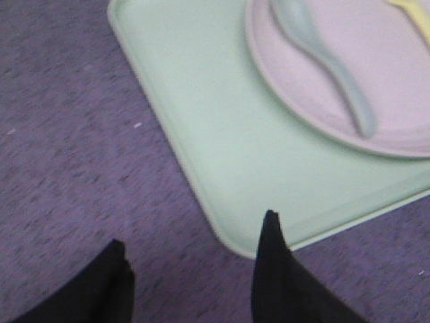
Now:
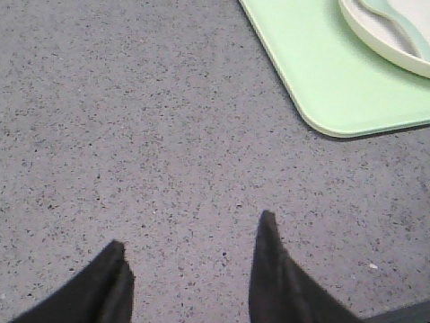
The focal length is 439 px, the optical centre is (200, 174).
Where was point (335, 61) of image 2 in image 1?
[254, 129]
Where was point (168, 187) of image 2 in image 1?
out of view
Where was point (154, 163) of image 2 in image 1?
out of view
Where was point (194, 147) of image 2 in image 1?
hidden
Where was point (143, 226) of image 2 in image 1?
out of view
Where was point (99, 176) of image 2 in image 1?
out of view
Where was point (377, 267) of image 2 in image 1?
out of view
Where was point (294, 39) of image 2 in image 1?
[203, 101]
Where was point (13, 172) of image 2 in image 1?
out of view
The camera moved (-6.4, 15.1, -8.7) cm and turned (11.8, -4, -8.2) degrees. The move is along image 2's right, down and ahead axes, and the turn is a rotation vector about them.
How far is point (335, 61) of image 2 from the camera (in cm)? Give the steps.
Same point in image 1: (254, 129)
Lens distortion: small
Without the rotation = (254, 129) rotated by (-11.8, 4, 8.2) degrees = (285, 230)
Parallax in y = 230 − 61 = 169 px
Pixels from centre = 230 − 174 = 56 px
Depth = (focal length × move down − pixels from centre × move ahead) ÷ parallax = (439 × 15.1 − 56 × (-8.7)) ÷ 169 = (6628.9 − (-487.2)) ÷ 169 = 7116.1 ÷ 169 = 42.1 cm
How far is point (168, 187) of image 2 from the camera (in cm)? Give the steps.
Same point in image 1: out of view, so can't triangulate
Depth ≈ 32.9 cm
